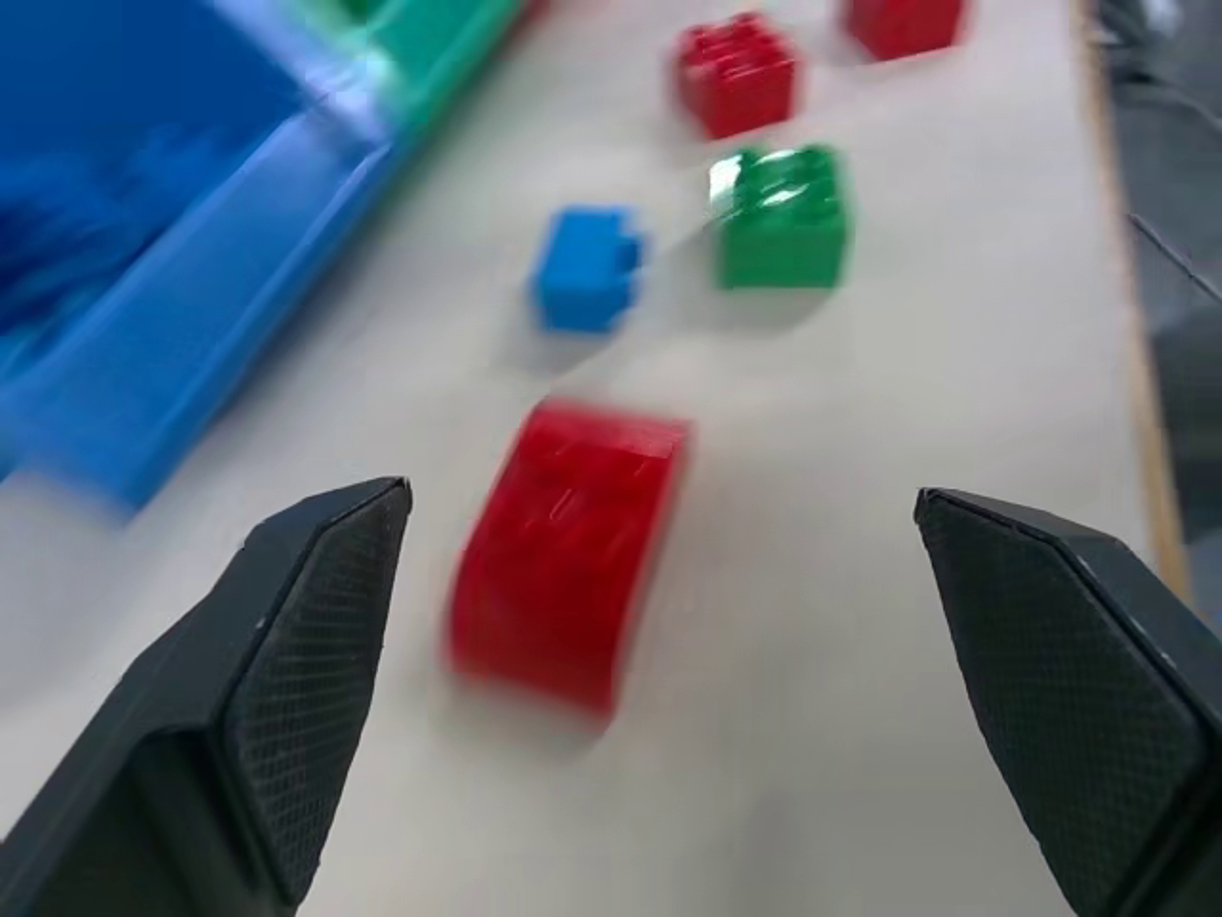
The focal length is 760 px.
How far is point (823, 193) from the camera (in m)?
0.18
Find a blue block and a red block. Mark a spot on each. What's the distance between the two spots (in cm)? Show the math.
Blue block: pixel (583, 285), depth: about 18.3 cm
Red block: pixel (554, 572), depth: about 13.1 cm
Offset in the image plane: about 6.2 cm
Depth offset = 18.3 - 13.1 = 5.2 cm
Distance = sqrt(offset in the image plane^2 + depth offset^2) = sqrt(6.2^2 + 5.2^2) = 8.1 cm
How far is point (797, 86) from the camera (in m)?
0.23
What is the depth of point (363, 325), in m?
0.20
